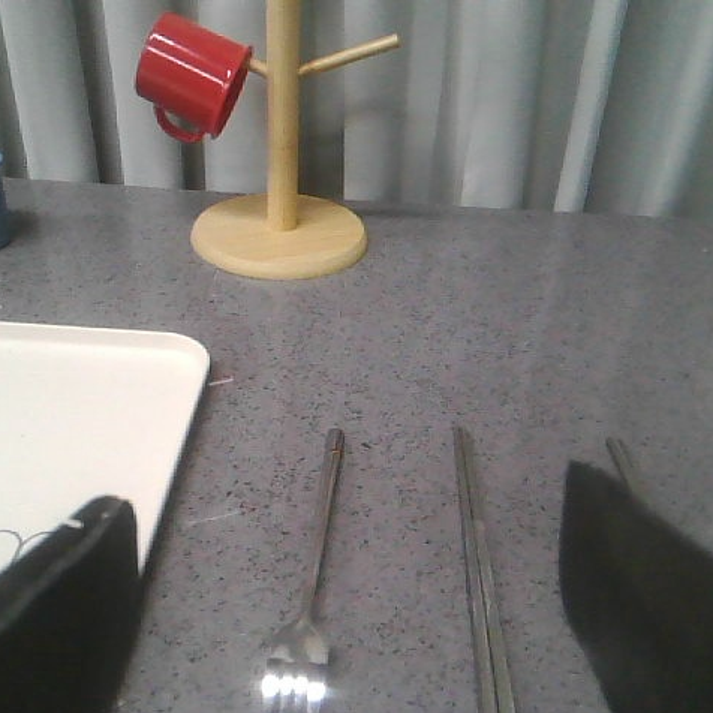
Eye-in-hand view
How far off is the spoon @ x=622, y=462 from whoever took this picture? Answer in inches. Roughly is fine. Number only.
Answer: 16
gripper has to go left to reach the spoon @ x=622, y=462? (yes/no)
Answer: No
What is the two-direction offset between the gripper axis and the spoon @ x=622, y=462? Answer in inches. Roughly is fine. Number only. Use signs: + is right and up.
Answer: (6, -5)
